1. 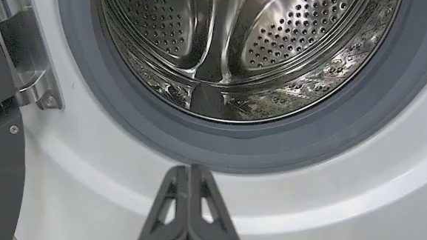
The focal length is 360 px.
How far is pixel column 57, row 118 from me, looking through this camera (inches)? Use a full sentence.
Pixel column 57, row 118 has a depth from the camera of 14.7 inches.

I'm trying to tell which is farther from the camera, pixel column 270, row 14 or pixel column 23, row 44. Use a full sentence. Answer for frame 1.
Comparing pixel column 23, row 44 and pixel column 270, row 14, the more distant object is pixel column 270, row 14.

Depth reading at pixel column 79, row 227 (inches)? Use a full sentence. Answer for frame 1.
The distance from the camera to pixel column 79, row 227 is 17.2 inches.

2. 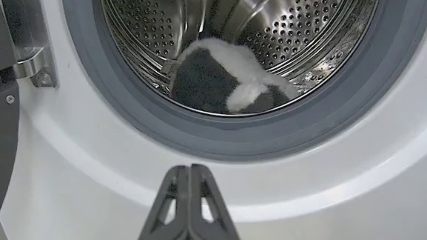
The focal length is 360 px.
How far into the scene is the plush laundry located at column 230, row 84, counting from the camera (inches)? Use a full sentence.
The plush laundry located at column 230, row 84 is at a depth of 21.4 inches.

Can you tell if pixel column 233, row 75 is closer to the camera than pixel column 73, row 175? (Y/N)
N

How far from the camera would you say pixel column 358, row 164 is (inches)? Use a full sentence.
By my estimate, pixel column 358, row 164 is 16.8 inches from the camera.

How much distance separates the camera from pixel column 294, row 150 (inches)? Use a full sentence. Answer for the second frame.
The camera is separated from pixel column 294, row 150 by 16.7 inches.

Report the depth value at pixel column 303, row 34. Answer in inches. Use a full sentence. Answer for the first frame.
The distance between the lens and pixel column 303, row 34 is 27.8 inches.

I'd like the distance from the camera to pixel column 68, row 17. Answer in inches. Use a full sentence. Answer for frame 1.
Measured from the camera, pixel column 68, row 17 is 12.4 inches away.

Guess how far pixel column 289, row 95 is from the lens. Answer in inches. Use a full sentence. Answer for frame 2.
The z-distance from the camera to pixel column 289, row 95 is 19.4 inches.

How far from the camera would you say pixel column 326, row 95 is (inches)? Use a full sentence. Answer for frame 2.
Along the camera's viewing axis, pixel column 326, row 95 is 17.2 inches out.

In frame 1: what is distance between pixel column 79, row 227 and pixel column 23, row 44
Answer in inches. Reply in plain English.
Straight-line distance, pixel column 79, row 227 to pixel column 23, row 44: 9.1 inches.

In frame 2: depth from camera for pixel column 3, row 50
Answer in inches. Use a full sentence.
In camera coordinates, pixel column 3, row 50 has a depth of 12.0 inches.

